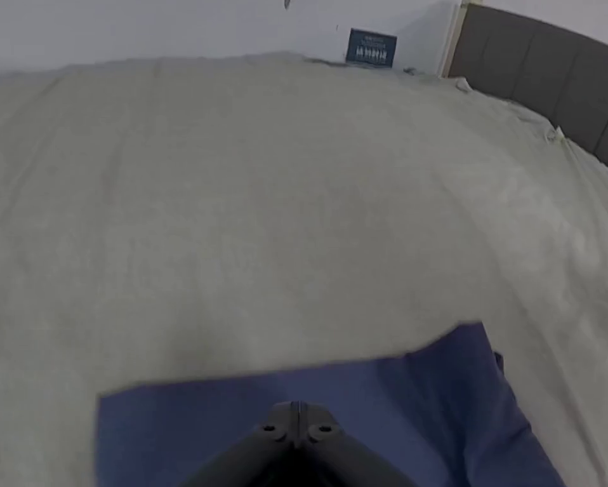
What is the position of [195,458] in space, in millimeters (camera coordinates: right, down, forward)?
(-52, 103, 148)

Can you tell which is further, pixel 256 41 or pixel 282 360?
pixel 256 41

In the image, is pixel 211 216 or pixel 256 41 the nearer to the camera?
pixel 211 216

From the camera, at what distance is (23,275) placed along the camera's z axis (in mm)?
215

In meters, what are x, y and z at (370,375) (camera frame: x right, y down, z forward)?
(0.041, 0.081, 0.208)

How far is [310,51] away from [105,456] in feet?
3.78

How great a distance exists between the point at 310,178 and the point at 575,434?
345 millimetres

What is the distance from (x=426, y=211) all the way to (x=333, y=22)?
2.976ft

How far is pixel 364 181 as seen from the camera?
398 millimetres

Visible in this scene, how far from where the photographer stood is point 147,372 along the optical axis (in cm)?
18.8

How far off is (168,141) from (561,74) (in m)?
0.90

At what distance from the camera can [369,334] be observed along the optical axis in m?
0.24

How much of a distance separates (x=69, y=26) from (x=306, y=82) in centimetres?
72.1

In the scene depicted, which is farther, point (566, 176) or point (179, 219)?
point (566, 176)

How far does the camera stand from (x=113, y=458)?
139mm

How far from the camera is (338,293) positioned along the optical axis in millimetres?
263

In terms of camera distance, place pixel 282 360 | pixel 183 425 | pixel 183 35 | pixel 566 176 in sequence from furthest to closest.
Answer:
pixel 183 35 > pixel 566 176 > pixel 282 360 > pixel 183 425

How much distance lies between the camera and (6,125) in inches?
15.68

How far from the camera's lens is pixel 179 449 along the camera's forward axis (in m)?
0.15

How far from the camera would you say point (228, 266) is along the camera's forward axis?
0.26m

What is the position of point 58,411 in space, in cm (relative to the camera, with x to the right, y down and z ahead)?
(-13.5, 9.2, 15.4)

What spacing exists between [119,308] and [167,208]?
0.375 ft

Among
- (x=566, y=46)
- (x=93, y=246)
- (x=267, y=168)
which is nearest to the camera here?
(x=93, y=246)
